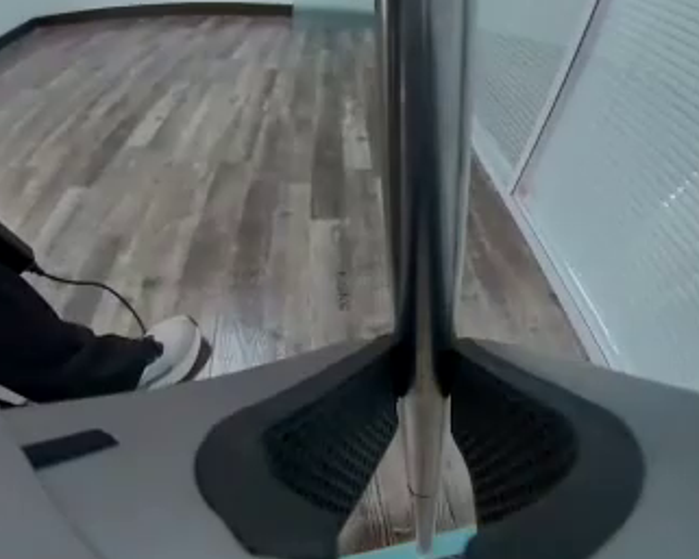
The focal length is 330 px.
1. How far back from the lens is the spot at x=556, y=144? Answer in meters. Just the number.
0.684
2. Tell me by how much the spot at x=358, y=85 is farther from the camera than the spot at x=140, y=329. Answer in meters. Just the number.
0.639
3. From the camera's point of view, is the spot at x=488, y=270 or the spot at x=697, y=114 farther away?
spot at x=488, y=270
